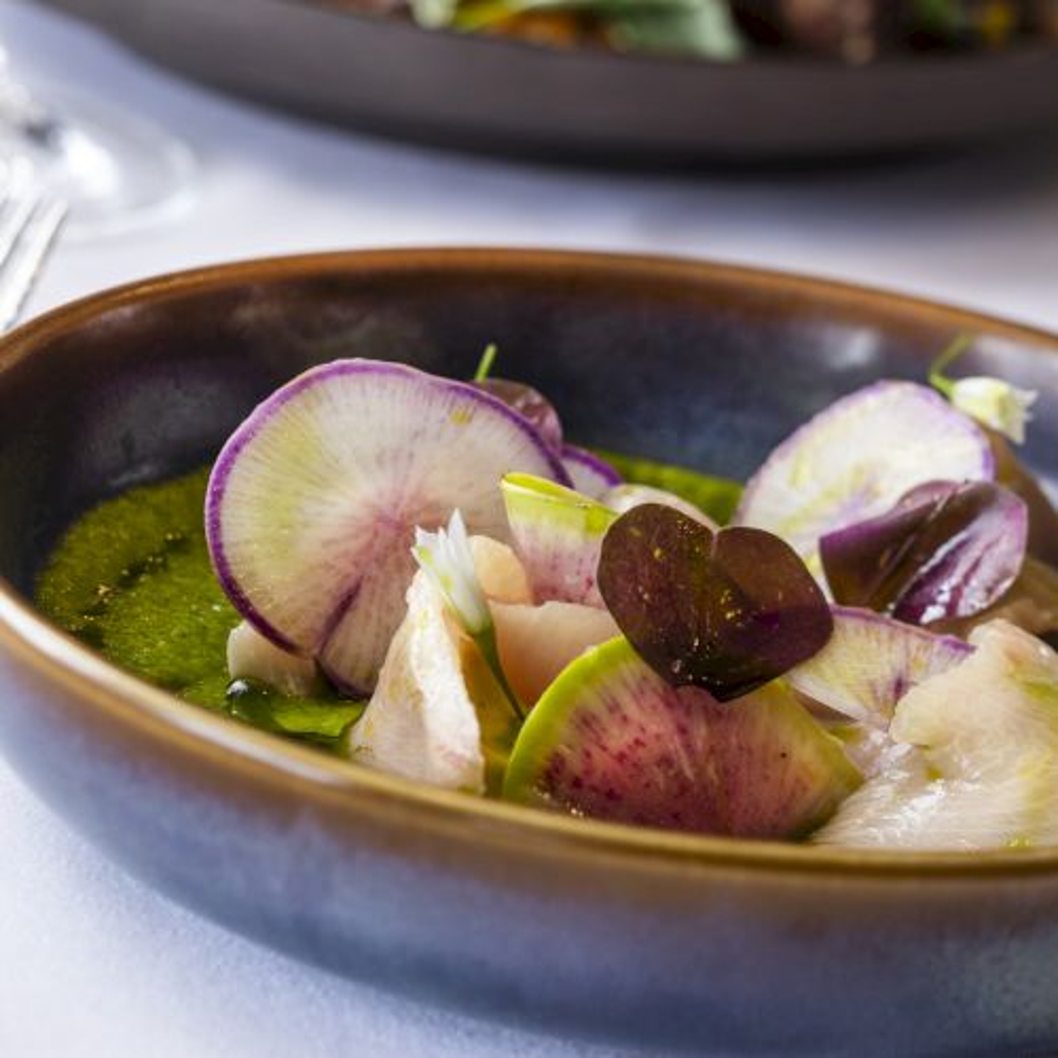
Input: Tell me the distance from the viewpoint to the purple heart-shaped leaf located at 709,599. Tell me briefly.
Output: Maybe 0.366 m.
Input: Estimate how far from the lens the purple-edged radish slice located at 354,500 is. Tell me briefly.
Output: The camera is 0.391 m from the purple-edged radish slice located at 354,500.
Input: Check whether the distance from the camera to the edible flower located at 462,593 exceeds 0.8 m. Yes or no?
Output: no
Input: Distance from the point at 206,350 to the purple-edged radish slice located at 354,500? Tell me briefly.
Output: It comes to 0.055 m.
